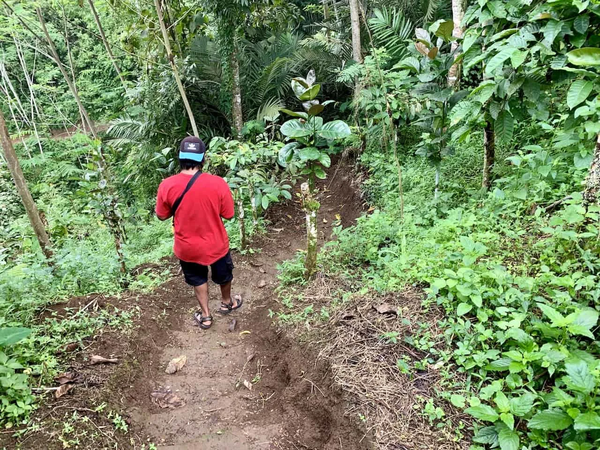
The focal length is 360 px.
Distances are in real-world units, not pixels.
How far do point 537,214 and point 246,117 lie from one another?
21.1 ft

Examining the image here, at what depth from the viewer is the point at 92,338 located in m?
2.86

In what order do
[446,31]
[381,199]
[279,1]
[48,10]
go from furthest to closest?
[48,10] > [279,1] > [381,199] > [446,31]

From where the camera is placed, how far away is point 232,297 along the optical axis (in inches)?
160

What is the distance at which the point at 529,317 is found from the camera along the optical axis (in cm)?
218

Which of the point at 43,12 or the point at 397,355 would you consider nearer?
the point at 397,355

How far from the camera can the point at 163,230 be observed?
659 centimetres

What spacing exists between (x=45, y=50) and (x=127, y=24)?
794cm

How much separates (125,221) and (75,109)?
15.1 meters

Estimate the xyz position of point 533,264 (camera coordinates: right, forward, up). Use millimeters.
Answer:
(1707, 2600, -286)

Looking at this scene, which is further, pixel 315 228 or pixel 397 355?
pixel 315 228

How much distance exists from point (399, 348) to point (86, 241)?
552 centimetres

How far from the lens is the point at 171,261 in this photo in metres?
4.68

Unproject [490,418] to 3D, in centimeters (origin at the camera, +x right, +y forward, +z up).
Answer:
(96, 181, -98)

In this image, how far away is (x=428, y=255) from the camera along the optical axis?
3029 millimetres

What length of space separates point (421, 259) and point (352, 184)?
370 cm

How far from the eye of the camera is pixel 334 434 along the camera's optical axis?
220 cm

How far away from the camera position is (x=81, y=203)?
32.2ft

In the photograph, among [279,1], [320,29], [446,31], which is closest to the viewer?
[446,31]

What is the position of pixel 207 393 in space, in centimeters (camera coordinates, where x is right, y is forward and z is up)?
(-74, 288, -136)

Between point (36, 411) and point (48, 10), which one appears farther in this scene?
point (48, 10)

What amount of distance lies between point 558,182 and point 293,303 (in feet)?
8.78

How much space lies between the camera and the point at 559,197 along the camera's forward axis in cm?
308
